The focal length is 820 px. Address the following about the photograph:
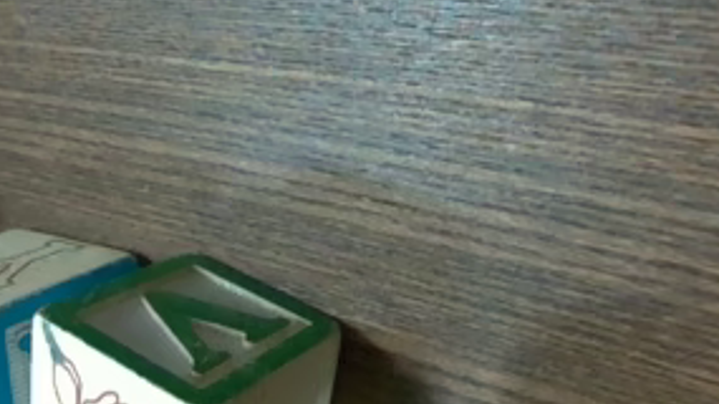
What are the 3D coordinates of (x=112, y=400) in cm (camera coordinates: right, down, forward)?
(-2.9, 2.3, 9.6)

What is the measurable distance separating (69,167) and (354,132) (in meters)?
0.06

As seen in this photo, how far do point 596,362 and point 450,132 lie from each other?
0.105ft

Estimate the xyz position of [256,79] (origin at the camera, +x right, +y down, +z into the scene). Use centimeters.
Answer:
(-1.4, -1.7, 11.3)

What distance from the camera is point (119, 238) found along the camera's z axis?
0.14 m

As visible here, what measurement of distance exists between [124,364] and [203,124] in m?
0.04

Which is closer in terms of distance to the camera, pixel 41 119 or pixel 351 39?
pixel 351 39

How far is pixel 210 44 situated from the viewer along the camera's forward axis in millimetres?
116

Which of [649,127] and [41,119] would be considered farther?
[41,119]

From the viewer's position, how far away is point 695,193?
0.09m

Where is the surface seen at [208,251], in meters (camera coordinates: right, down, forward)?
(-0.023, 0.008, 0.125)

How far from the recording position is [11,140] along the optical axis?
14.5 centimetres

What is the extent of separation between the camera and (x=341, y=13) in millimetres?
104

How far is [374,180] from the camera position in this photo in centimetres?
10.6

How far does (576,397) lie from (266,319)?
0.04 m

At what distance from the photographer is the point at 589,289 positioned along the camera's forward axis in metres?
0.09

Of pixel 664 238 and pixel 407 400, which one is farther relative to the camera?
pixel 407 400

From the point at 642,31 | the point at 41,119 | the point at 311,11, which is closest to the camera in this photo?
the point at 642,31

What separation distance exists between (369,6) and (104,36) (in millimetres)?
48

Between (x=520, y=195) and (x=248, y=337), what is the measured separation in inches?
1.54

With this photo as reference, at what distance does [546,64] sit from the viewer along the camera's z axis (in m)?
0.09

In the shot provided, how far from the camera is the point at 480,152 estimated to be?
0.319 feet

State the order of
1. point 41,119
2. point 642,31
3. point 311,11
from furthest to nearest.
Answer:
1. point 41,119
2. point 311,11
3. point 642,31
